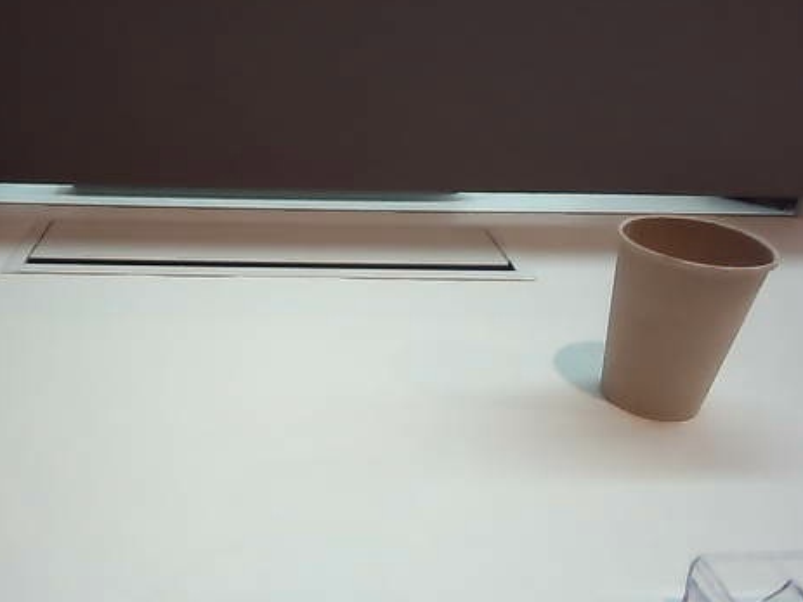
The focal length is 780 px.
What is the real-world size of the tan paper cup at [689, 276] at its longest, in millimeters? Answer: It comes to about 110 millimeters.
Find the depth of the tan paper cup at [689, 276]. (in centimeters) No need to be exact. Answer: About 38 centimeters.
